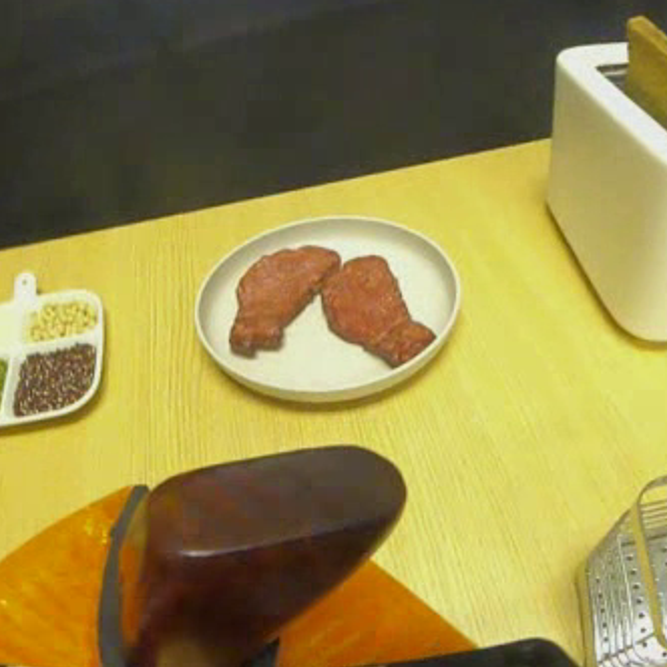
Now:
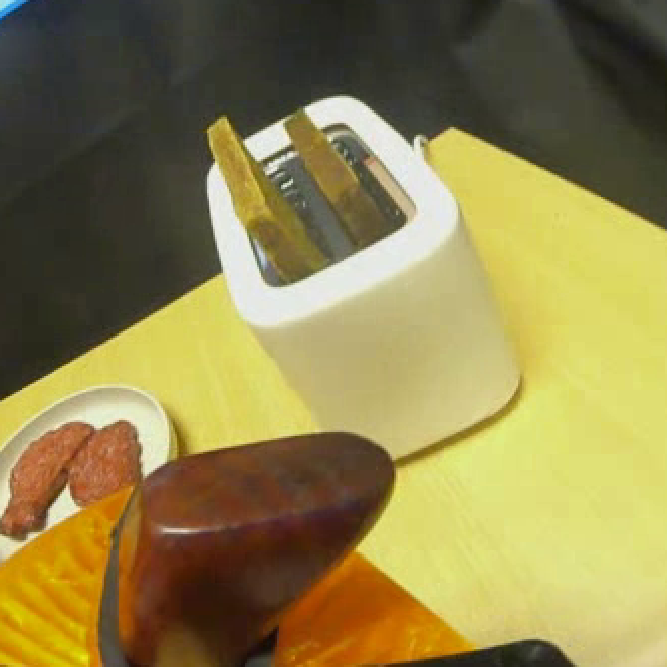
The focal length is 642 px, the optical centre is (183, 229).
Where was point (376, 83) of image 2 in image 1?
hidden
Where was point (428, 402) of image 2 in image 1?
out of view
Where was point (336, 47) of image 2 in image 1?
[590, 9]
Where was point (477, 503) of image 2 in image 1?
out of view
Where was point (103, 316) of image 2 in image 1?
[318, 162]
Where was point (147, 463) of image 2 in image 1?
[418, 293]
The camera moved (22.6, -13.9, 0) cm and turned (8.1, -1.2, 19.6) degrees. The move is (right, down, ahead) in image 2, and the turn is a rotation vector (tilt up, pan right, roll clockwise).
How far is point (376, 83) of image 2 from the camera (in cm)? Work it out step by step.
In image 1: hidden, so can't triangulate
Depth by eye ~ 68.4 cm
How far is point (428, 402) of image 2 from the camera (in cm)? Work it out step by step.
In image 1: out of view, so can't triangulate
Depth by eye ~ 30.1 cm
